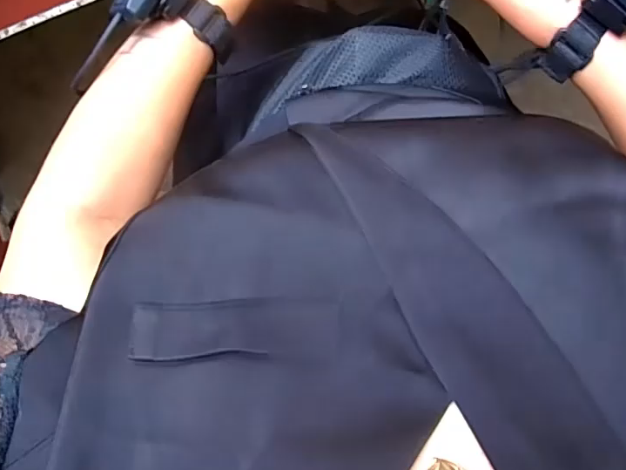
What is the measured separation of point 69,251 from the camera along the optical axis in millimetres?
282

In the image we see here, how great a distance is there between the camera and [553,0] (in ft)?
0.924

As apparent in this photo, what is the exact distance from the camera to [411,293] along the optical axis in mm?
194

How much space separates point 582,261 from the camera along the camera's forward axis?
190 millimetres

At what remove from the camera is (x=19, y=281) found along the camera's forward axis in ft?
0.913

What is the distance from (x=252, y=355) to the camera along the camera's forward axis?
0.185 metres

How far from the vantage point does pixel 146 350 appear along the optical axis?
0.613 feet
